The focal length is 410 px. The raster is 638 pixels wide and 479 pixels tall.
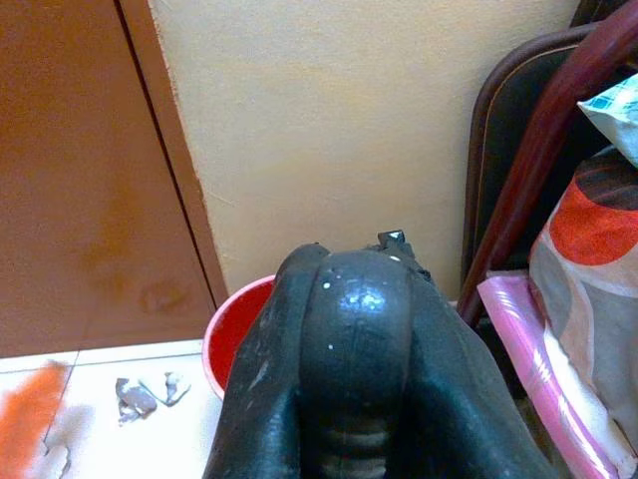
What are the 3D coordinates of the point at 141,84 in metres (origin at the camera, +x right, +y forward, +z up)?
(-0.237, 0.534, 0.196)

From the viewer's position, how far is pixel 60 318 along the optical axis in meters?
0.843

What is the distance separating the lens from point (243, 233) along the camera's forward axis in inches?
28.77

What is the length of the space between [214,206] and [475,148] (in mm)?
421

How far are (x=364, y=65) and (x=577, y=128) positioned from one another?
269 millimetres

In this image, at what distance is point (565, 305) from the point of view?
1.630ft

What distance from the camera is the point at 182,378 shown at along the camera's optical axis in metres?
0.876

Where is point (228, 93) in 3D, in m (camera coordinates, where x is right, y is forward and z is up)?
(-0.124, 0.550, 0.189)

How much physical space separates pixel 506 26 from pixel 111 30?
0.490m

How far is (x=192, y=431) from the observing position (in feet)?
2.612

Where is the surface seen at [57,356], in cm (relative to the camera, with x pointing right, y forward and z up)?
(-59.6, 91.3, -28.1)

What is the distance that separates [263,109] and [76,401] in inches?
28.69

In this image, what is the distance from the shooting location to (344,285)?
63 mm

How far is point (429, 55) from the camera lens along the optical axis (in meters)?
0.533

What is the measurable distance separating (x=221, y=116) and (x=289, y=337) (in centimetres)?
55.7

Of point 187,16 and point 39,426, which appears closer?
point 187,16

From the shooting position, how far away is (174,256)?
0.761 m

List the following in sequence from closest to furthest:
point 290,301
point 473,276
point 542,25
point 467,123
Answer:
1. point 290,301
2. point 542,25
3. point 467,123
4. point 473,276

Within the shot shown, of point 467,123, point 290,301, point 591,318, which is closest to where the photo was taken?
point 290,301

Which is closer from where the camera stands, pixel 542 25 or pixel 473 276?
pixel 542 25

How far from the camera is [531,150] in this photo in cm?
50.4

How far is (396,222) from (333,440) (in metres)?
0.687

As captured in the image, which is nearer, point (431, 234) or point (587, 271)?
point (587, 271)
